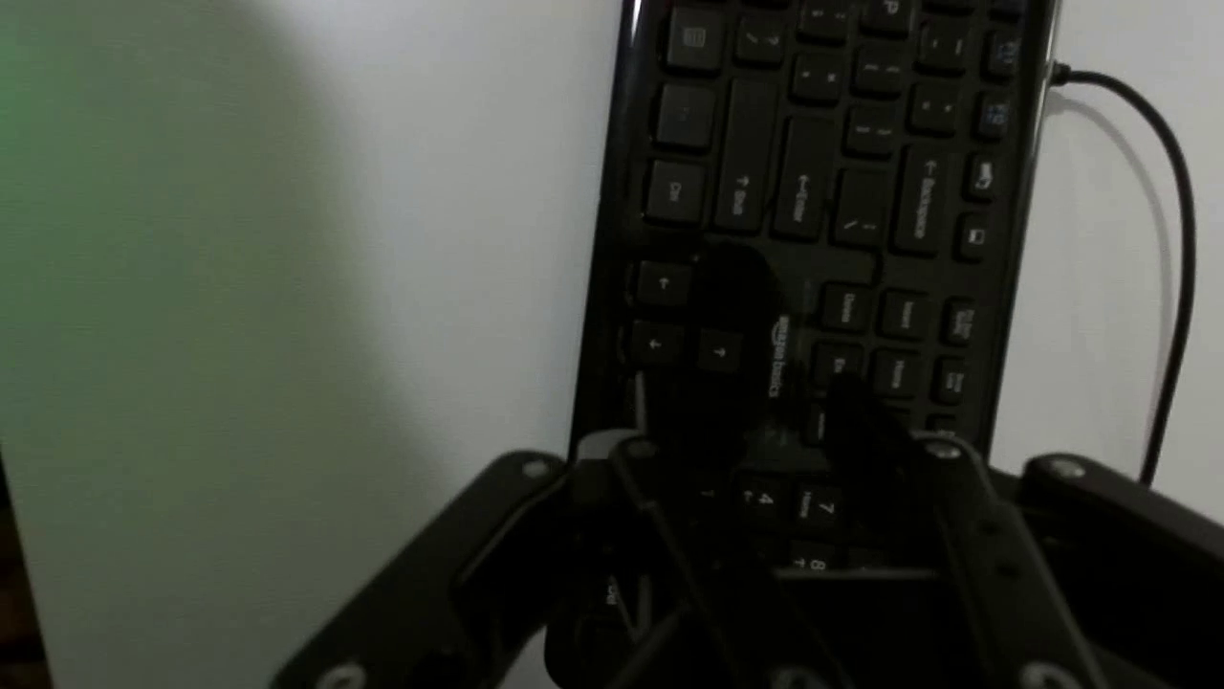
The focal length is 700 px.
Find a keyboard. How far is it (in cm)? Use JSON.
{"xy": [826, 122], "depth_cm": 21.6}
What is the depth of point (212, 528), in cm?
22.9
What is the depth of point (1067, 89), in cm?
23.4
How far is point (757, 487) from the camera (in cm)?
22.7
